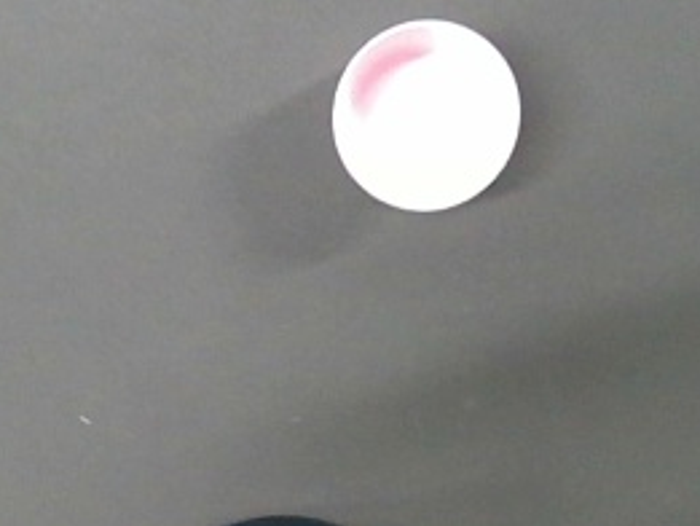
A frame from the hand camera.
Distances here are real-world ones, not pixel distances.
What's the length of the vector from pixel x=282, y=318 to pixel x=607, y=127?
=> ~18.5 cm
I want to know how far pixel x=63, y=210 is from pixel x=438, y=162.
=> ~19.0 cm
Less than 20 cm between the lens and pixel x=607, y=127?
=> no
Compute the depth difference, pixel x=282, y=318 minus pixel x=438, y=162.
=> ~8.7 cm
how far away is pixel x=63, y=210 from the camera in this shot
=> ~51.1 cm
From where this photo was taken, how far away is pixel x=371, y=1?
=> ~50.0 cm
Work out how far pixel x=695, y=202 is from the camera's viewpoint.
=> ~53.1 cm
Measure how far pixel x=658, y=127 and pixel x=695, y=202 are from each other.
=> ~4.4 cm
